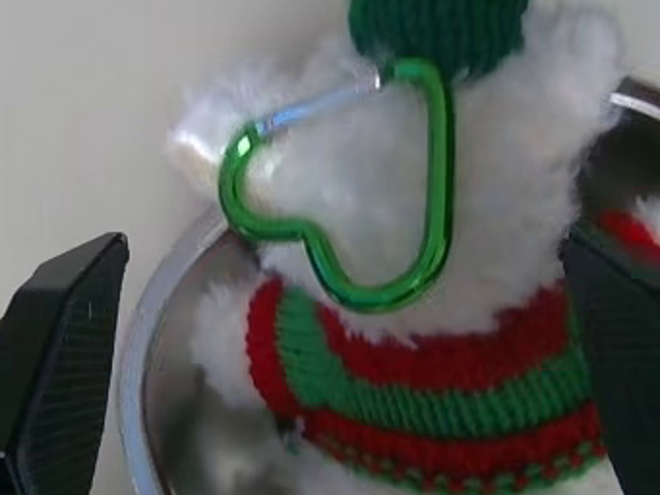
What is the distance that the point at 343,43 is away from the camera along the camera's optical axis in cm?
13.9

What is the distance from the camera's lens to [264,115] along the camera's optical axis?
13.8 cm

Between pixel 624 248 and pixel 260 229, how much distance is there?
0.198 feet

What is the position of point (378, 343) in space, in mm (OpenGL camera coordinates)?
(9, -18, -148)

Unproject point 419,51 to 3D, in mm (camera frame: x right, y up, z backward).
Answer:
(14, 32, -125)

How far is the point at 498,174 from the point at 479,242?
0.012 m

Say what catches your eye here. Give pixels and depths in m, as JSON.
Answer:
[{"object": "fluffy white plush toy", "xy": [434, 335], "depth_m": 0.144}]

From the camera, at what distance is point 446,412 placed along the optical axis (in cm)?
14.6

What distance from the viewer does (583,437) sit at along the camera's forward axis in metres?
0.144

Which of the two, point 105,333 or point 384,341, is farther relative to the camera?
point 384,341

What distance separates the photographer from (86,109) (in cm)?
22.9

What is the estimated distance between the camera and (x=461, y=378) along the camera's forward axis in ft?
0.473

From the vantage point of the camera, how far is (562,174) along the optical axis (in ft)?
0.433

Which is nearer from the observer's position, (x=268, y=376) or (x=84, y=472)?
(x=84, y=472)

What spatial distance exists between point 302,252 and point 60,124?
122mm

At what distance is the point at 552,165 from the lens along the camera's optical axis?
13.1 centimetres

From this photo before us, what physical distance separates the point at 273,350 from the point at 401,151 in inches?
2.11

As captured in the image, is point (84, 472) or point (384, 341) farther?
point (384, 341)
